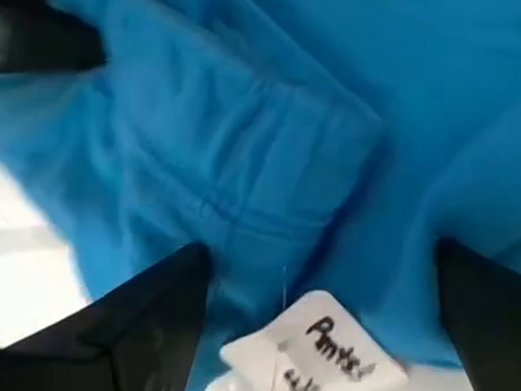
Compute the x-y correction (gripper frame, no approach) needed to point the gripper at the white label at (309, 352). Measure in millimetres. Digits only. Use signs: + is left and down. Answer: [2, 28]
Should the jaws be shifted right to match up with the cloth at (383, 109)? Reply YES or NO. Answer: YES
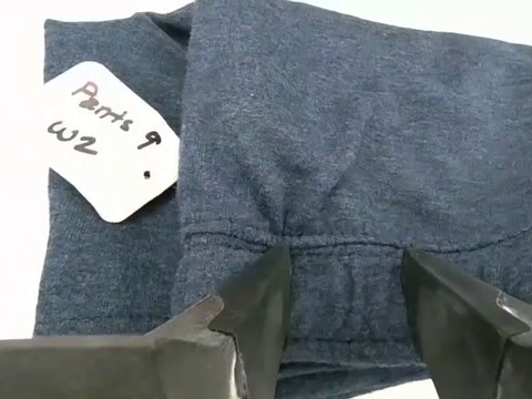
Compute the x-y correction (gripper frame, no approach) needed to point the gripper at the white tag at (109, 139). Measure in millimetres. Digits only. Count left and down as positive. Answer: [85, -33]
